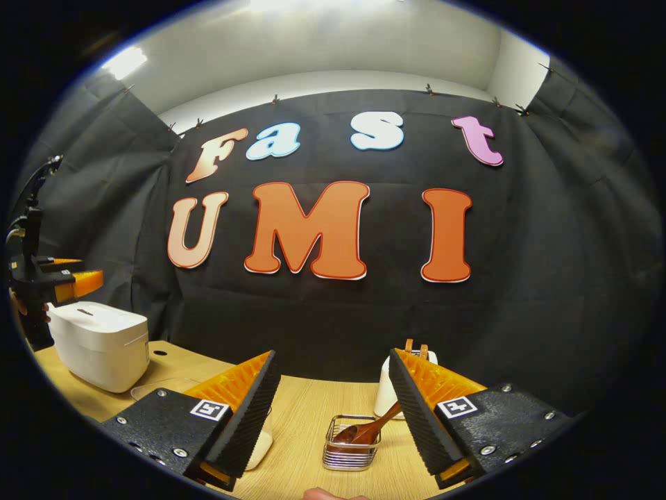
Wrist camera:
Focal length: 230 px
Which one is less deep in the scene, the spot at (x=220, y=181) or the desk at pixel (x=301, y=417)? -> I'd say the desk at pixel (x=301, y=417).
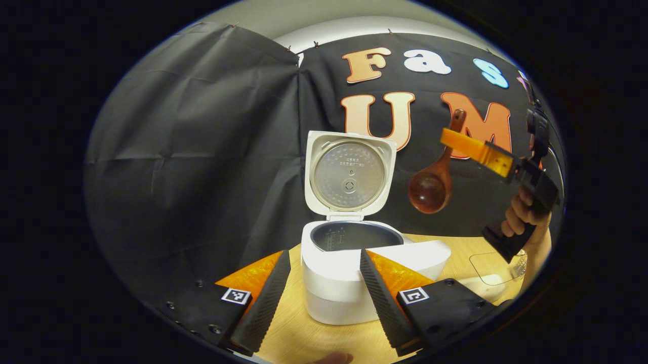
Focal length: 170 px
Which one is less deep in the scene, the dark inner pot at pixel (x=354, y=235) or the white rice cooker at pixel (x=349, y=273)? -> I'd say the white rice cooker.
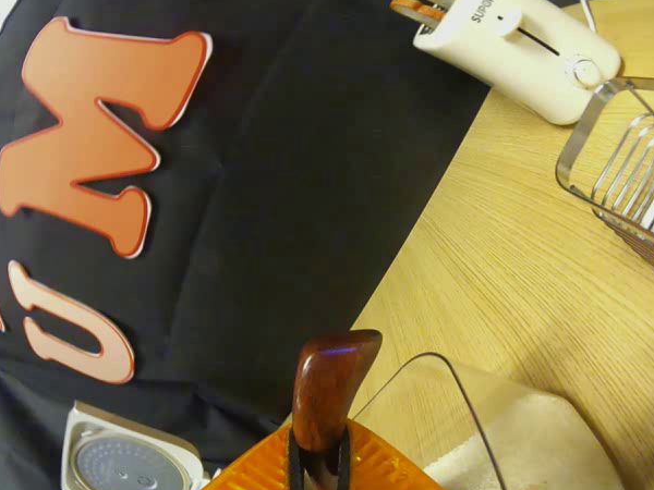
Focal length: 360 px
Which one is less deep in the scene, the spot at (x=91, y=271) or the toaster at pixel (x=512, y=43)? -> I'd say the toaster at pixel (x=512, y=43).
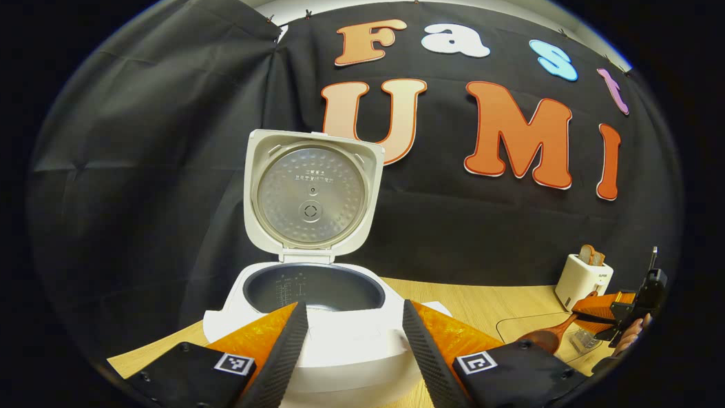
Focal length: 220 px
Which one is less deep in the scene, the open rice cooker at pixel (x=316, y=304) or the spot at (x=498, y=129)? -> I'd say the open rice cooker at pixel (x=316, y=304).
